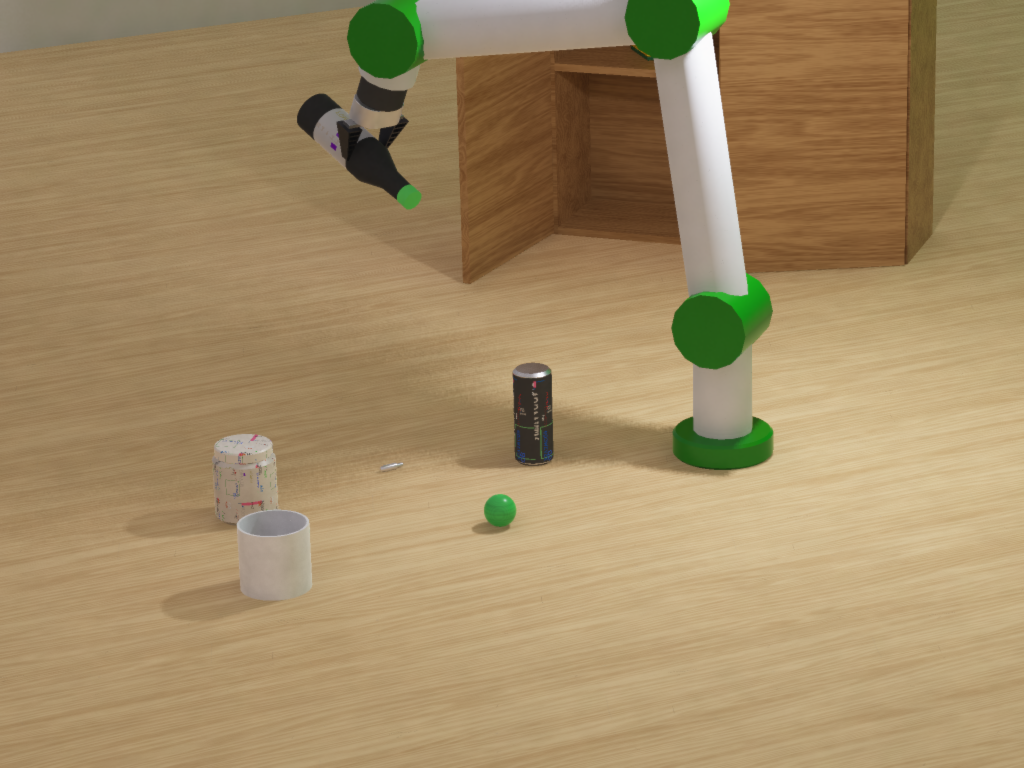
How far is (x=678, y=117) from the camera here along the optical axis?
4.387 meters

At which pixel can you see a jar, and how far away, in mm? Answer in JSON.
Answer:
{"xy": [244, 477], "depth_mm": 4332}

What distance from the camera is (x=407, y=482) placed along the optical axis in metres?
4.494

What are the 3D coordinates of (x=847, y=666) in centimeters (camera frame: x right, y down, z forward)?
(39.4, 33.2, 390.3)

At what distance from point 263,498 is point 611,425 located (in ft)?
1.895

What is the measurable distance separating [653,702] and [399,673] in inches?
12.23

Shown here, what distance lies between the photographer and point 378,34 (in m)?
4.480

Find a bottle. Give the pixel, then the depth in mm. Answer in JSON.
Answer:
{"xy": [365, 152], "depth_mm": 4603}

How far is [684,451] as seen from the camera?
4523 millimetres

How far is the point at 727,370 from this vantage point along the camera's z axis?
4486 millimetres

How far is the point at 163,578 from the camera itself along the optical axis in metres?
4.203

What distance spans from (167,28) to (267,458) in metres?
2.764

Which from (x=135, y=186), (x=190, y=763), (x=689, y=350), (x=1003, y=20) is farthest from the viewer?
(x=1003, y=20)

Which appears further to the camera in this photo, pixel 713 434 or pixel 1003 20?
pixel 1003 20

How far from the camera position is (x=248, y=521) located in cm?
416.9

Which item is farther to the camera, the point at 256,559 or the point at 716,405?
the point at 716,405

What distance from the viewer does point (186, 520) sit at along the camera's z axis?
438.5cm

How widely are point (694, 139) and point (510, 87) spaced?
0.976 m

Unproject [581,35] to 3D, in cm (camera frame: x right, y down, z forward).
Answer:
(9.2, -46.2, 440.1)
